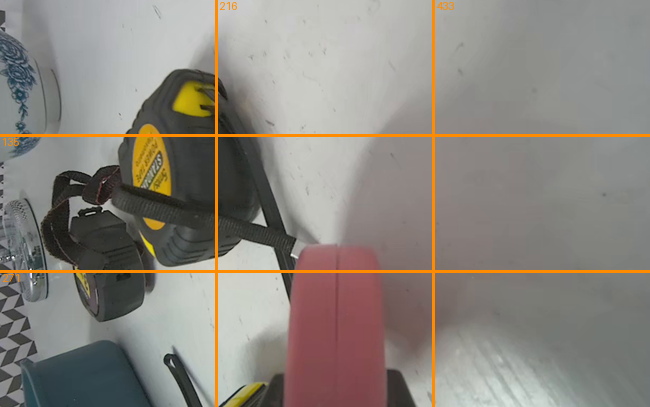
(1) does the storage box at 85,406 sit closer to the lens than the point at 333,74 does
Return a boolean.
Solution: false
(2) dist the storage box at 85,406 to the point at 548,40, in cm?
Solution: Just about 33.9cm.
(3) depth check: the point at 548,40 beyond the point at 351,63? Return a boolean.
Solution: false
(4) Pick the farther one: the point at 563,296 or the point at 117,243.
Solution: Probably the point at 117,243.
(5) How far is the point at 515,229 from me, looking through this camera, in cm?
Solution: About 9.3cm.
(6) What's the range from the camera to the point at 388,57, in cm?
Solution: Close to 10.4cm.
